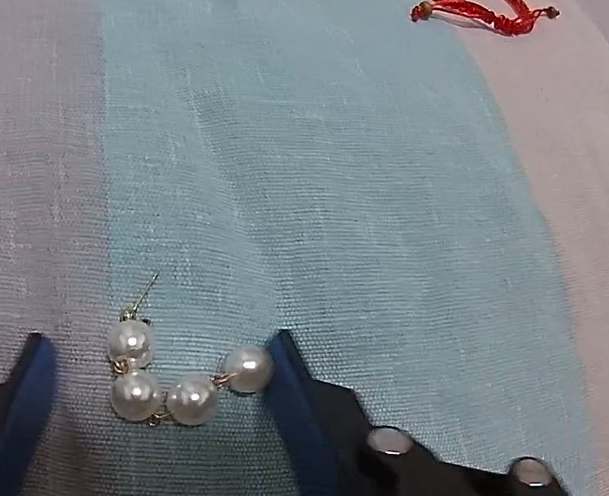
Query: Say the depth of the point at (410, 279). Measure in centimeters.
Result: Around 14.1 cm
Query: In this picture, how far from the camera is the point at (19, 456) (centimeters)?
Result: Around 7.4 cm
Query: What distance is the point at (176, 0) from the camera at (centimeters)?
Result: Around 16.3 cm
